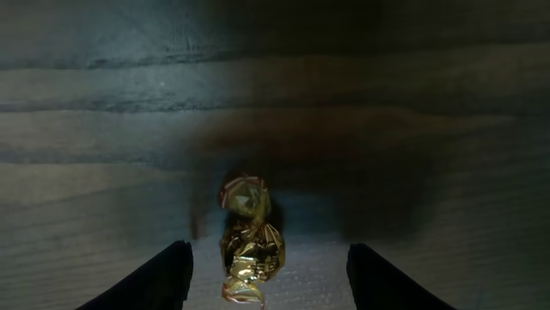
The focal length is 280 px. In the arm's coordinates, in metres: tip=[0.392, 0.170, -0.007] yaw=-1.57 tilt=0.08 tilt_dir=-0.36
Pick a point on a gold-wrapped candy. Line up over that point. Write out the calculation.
Gold-wrapped candy: pixel (249, 234)
Going straight down, the gripper lands at: (274, 244)
Gap right in the picture ≈ -0.008 m
Gap up in the picture ≈ 0.008 m
Picture right, in the arm's axes = (cos(yaw), sin(yaw)) = (cos(-1.57), sin(-1.57)) = (0.001, -1.000)
Picture up, in the arm's axes = (-sin(yaw), cos(yaw)) = (1.000, 0.001)
Move = gap right × picture right + gap up × picture up = -0.008 × (0.001, -1.000) + 0.008 × (1.000, 0.001) = (0.008, 0.008) m
Target = tip + move = (0.392, 0.170) + (0.008, 0.008) = (0.400, 0.178) m
Distance to move = √(0.008² + 0.008²) = 0.011 m
Already lined up (within 0.02 m)? 0.011 < 0.02, so yes
